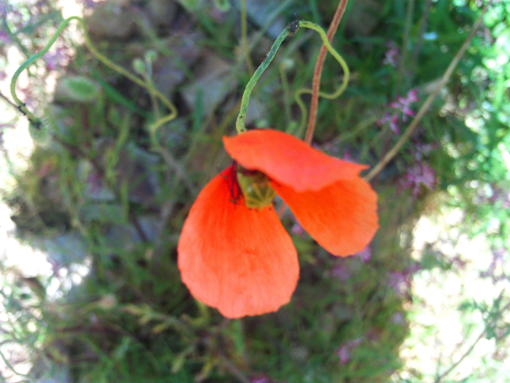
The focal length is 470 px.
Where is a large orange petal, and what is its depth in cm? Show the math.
Pixel: (236, 254)
Endpoints: (198, 195), (273, 310)
Apparent size = sqrt((273 - 198)**2 + (310 - 195)**2) = 137 px
Physical size ~ 3.6 cm
Depth = focal length * physical size / apparent size = 470 * 3.6 / 137 = 12.4 cm
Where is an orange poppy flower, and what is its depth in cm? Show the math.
Pixel: (255, 233)
Endpoints: (186, 285), (351, 163)
Apparent size = sqrt((351 - 186)**2 + (285 - 163)**2) = 205 px
Physical size ~ 5.3 cm
Depth = focal length * physical size / apparent size = 470 * 5.3 / 205 = 12.2 cm
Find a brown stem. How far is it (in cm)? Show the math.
Pixel: (426, 102)
Endpoints: (369, 180), (489, 2)
Apparent size = sqrt((489 - 369)**2 + (180 - 2)**2) = 215 px
Physical size ~ 7.1 cm
Depth = focal length * physical size / apparent size = 470 * 7.1 / 215 = 15.5 cm
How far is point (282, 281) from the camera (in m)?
0.125
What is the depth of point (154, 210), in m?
0.224
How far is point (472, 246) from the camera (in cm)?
21.2
